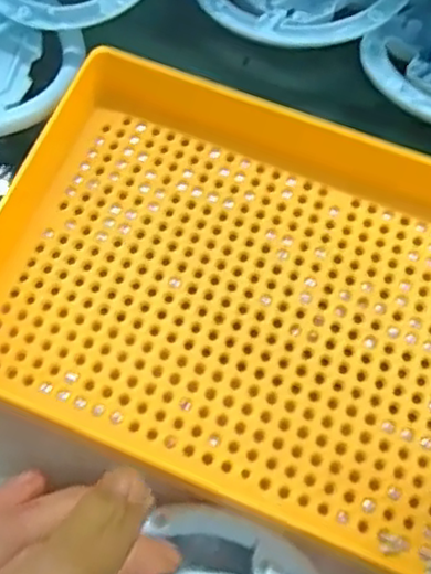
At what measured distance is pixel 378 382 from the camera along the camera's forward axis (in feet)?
0.923

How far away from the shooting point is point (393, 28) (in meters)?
0.341

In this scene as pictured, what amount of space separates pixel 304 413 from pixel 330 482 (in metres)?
0.024

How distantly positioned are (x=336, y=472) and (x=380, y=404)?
0.099ft

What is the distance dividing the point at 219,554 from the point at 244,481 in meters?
0.028

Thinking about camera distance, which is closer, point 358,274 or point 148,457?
point 148,457

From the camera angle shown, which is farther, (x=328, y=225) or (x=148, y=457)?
(x=328, y=225)

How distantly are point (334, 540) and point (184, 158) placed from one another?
15.7cm

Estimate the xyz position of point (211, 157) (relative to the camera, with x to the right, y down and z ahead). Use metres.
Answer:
(-0.002, -0.056, 0.313)

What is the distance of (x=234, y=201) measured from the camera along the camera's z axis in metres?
0.306

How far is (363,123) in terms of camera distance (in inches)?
14.16

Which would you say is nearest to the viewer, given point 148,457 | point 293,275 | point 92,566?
point 92,566

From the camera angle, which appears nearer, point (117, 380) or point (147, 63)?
point (117, 380)

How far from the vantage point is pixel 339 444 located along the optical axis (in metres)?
0.272

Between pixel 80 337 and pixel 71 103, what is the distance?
95mm

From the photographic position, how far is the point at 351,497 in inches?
10.47

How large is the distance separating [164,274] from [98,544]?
0.409 feet

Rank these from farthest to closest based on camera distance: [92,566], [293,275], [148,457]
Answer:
1. [293,275]
2. [148,457]
3. [92,566]

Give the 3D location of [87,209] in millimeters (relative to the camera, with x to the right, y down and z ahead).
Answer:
(-53, -32, 298)

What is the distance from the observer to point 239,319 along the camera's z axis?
0.285 m

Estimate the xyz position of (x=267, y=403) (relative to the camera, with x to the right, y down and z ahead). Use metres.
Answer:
(0.018, 0.041, 0.274)

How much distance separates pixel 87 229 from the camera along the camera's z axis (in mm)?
295

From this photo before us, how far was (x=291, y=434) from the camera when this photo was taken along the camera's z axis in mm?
271
